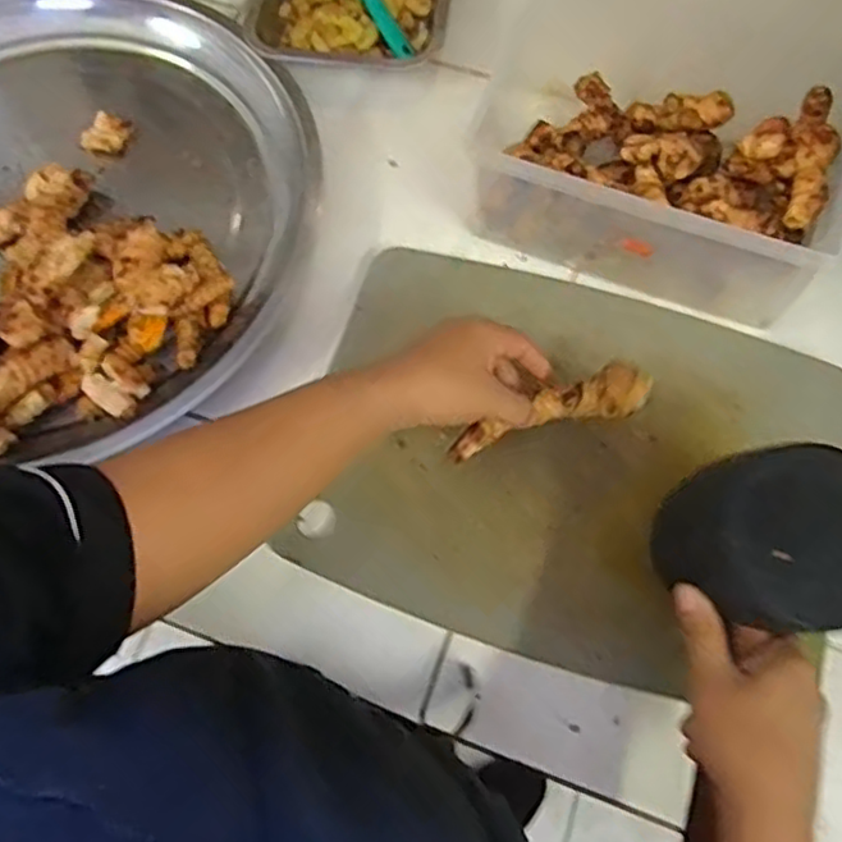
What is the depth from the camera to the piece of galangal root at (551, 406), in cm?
52.7
